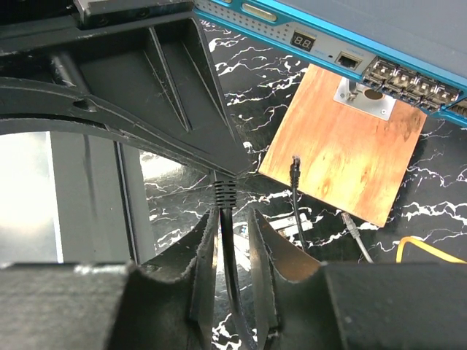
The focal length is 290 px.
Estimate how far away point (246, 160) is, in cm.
15.0
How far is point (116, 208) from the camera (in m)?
0.505
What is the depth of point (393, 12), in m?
0.182
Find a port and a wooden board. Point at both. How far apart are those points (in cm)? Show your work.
Port: pixel (346, 60), depth ≈ 20.5 cm
Wooden board: pixel (355, 154), depth ≈ 48.1 cm
Difference across the image ≈ 13.1 cm
Depth difference = 48.1 - 20.5 = 27.6 cm
Straight-line distance = √(difference across the image² + depth difference²) = √(13.1² + 27.6²) = 30.6 cm
